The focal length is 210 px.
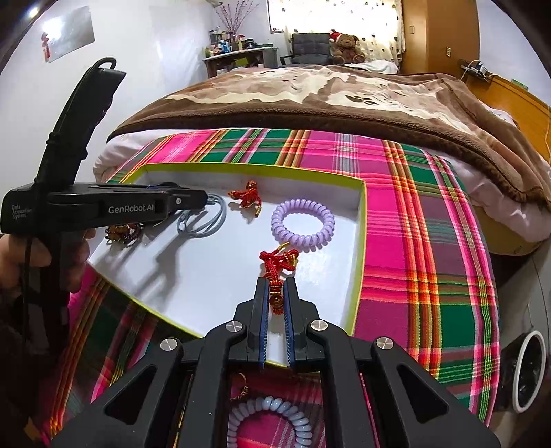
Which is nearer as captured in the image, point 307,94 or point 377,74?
point 307,94

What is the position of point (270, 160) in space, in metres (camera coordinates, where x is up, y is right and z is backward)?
(0.089, -0.004, -0.258)

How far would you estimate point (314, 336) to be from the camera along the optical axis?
0.07m

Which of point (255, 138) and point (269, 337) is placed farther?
point (255, 138)

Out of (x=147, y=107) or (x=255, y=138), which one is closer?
(x=255, y=138)

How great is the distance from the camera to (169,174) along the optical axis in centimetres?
23.9

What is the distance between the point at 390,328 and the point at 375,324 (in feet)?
0.04

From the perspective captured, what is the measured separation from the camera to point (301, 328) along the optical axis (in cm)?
7.5

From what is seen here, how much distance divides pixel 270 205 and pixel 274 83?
0.89 metres

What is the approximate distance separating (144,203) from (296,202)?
12.7 centimetres

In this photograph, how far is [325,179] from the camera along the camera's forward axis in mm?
178

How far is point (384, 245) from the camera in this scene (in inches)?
6.26

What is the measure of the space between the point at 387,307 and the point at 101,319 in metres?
0.24

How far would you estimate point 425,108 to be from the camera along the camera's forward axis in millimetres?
644

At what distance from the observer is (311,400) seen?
9.5cm

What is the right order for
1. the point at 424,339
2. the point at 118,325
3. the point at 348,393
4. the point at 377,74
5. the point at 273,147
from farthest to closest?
the point at 377,74 > the point at 273,147 > the point at 118,325 > the point at 424,339 > the point at 348,393

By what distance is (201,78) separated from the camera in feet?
5.86

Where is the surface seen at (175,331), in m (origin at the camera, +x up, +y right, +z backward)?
(-0.072, -0.072, -0.130)

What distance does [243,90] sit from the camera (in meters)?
0.75

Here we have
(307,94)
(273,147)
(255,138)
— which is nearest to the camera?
(273,147)

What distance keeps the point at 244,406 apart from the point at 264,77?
4.366 ft

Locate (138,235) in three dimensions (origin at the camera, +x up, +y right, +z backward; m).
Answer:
(-0.005, -0.145, -0.195)

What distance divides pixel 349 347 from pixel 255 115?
49.1 cm
